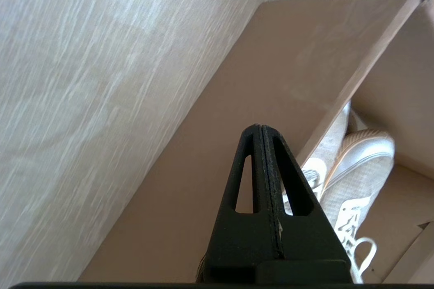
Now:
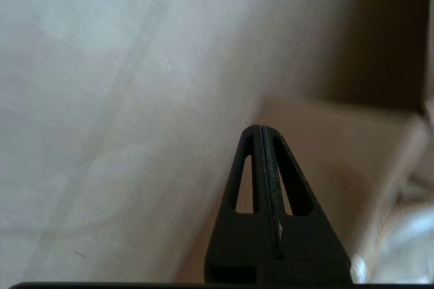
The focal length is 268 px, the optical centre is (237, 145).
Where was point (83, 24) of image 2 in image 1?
out of view
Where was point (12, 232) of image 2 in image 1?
out of view
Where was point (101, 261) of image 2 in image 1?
out of view
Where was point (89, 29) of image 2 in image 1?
out of view
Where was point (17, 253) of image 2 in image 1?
out of view
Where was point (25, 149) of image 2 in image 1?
out of view
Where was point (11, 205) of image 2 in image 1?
out of view
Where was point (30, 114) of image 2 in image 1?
out of view
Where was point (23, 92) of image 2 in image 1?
out of view
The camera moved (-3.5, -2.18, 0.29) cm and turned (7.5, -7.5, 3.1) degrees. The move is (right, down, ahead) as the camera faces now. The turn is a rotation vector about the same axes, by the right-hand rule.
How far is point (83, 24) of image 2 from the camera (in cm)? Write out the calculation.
In image 1: out of view, so can't triangulate
Depth ≈ 13.8 cm
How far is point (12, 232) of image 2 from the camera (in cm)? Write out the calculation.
In image 1: out of view, so can't triangulate
Depth ≈ 15.1 cm
